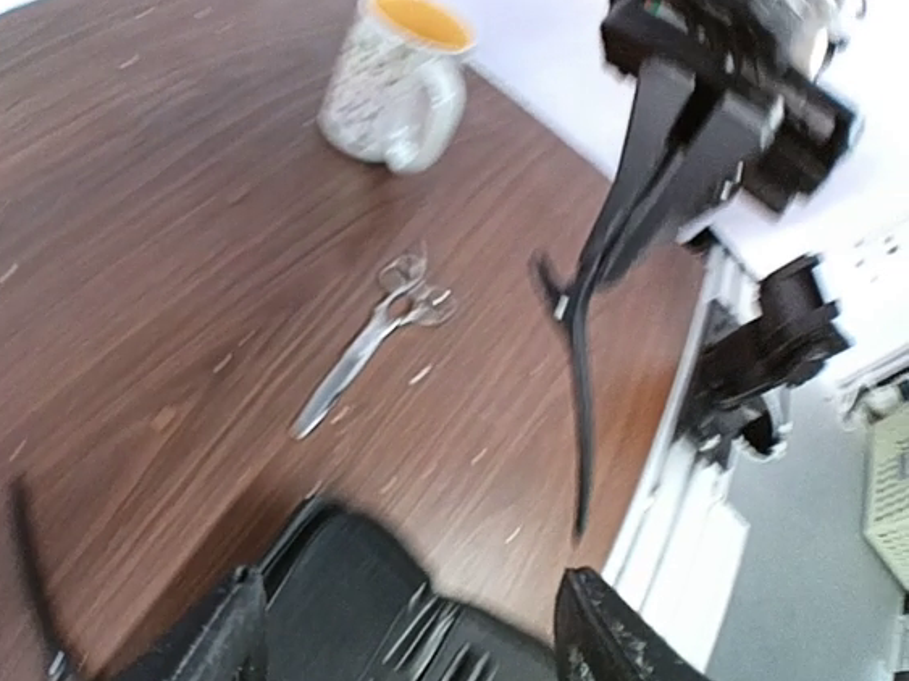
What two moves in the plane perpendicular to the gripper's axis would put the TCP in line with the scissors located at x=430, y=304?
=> 13 millimeters right, then 63 millimeters down
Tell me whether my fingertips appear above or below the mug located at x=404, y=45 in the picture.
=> below
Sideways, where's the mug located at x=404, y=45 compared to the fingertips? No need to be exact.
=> 5 millimeters left
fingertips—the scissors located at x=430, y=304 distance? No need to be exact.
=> 295 millimeters
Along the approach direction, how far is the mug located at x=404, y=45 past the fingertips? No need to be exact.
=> 317 millimeters
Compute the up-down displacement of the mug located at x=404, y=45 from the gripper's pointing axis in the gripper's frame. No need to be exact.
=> 114 millimeters up
